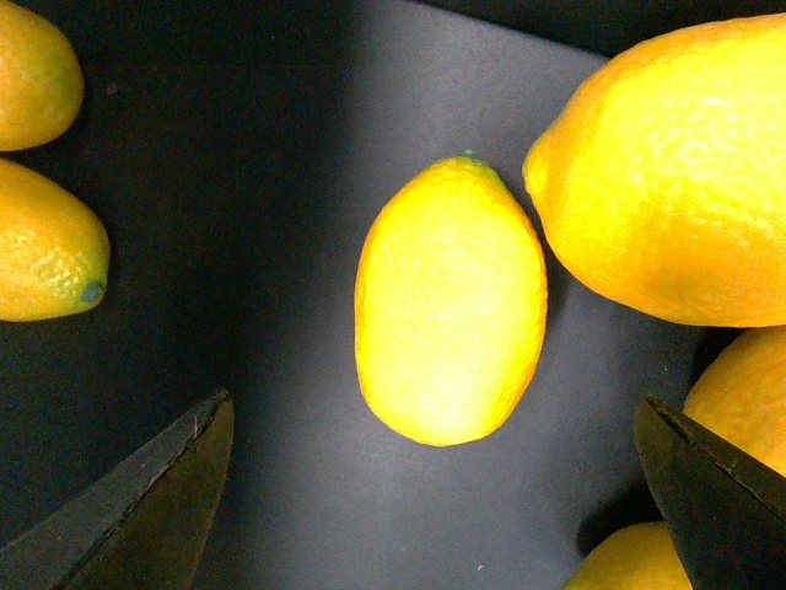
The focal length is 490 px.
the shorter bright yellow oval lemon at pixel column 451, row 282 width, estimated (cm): 5.1
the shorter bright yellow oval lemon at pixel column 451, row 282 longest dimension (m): 0.078
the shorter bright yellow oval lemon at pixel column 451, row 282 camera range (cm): 11.9
